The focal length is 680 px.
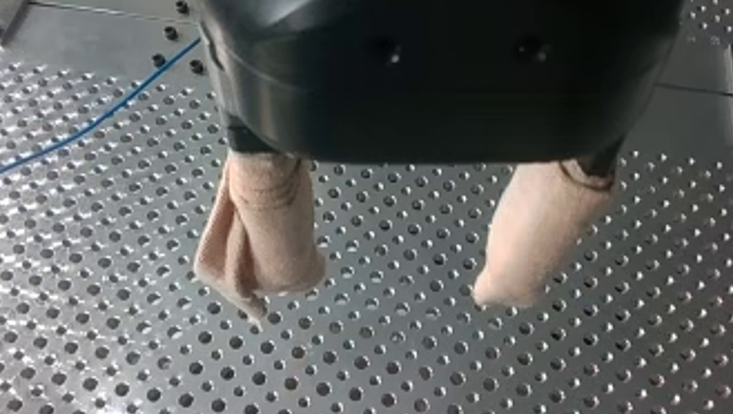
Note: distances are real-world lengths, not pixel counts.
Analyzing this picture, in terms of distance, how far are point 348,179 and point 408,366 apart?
146mm

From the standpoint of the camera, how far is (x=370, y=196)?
0.487 meters

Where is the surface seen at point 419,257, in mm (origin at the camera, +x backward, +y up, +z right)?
(-462, -34, 37)

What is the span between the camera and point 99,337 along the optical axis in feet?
1.415

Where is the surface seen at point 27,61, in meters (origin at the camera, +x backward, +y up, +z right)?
(-0.550, 0.117, -0.272)

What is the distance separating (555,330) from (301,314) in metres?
0.165

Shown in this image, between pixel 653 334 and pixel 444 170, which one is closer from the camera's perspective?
pixel 653 334

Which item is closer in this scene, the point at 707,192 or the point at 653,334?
the point at 653,334

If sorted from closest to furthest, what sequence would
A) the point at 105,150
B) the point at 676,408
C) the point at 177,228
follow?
the point at 676,408 < the point at 177,228 < the point at 105,150

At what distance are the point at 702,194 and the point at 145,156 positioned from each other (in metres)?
0.407

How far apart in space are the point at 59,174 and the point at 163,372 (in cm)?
17.7

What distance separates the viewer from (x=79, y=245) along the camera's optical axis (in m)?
0.465

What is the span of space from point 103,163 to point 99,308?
116mm

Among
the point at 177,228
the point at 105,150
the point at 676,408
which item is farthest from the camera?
the point at 105,150

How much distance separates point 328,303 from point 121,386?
13.8 centimetres

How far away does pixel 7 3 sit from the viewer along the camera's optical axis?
1.894 ft

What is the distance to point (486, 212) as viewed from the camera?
0.481 meters

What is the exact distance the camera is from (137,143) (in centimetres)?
51.0

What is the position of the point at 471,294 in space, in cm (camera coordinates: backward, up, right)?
(-44.8, -5.9, 7.0)

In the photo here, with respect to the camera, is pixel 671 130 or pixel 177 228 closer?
pixel 177 228

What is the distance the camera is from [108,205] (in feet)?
1.579

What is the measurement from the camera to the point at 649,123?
20.52 inches

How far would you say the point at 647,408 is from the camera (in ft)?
1.344
